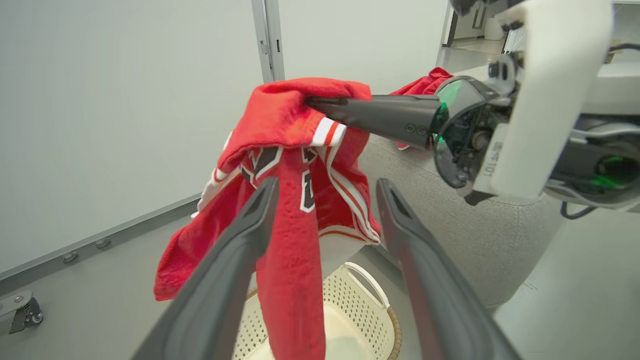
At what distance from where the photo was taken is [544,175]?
0.312 feet

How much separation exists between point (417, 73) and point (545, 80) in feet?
4.438

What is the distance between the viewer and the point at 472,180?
0.396 ft

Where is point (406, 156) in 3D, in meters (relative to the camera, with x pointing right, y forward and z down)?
(0.168, 0.476, -0.030)

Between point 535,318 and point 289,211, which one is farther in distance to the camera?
point 535,318

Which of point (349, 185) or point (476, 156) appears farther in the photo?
point (349, 185)

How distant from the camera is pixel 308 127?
140 mm

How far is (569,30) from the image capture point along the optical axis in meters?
0.082

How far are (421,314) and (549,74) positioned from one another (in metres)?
0.095

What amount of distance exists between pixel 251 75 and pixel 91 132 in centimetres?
43.6

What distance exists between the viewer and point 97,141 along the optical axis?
1.892 feet

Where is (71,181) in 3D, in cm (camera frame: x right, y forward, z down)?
(-61.0, 57.4, 2.6)

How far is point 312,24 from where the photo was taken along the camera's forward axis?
80.2 centimetres

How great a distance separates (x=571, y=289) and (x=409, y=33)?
1.095 metres

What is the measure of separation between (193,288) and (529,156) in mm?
127

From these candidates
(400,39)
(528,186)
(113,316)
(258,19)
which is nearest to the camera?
(528,186)

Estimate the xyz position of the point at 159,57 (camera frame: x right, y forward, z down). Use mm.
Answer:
(-393, 588, -280)

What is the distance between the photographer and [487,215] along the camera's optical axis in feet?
1.239

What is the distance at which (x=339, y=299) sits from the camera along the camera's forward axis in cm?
52.6

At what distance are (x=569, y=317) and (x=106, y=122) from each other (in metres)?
1.170

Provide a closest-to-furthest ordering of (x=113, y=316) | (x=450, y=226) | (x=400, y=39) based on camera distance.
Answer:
(x=450, y=226)
(x=113, y=316)
(x=400, y=39)

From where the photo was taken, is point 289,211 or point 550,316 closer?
point 289,211

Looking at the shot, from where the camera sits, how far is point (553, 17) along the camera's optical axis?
0.087 m
